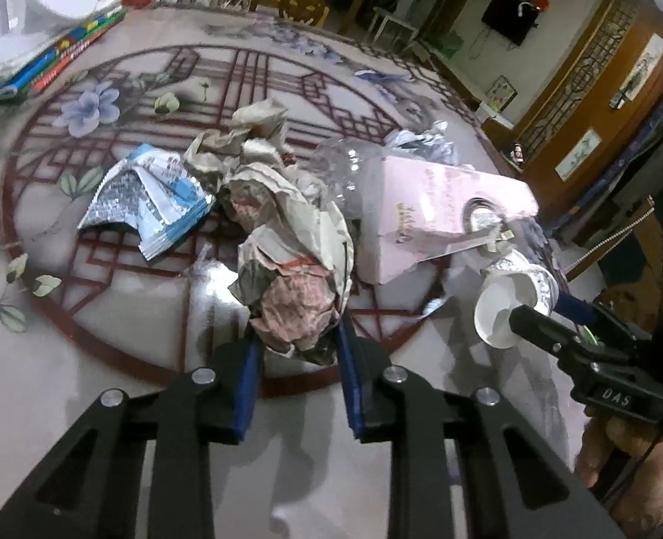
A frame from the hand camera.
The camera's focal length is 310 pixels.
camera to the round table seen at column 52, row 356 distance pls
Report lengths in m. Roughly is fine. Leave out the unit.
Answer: 0.11
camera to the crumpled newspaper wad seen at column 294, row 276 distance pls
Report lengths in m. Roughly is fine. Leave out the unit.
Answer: 0.10
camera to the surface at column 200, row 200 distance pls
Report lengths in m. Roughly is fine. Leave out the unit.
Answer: 0.16
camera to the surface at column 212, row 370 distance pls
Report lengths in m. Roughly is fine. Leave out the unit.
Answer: 0.08
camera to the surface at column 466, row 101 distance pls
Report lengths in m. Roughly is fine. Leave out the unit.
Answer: 2.35
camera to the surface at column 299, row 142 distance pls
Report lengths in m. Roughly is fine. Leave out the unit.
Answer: 0.27
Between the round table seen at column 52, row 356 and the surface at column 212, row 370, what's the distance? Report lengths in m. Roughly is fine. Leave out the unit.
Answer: 0.12
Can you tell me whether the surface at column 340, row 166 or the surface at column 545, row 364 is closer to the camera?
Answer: surface at column 340, row 166
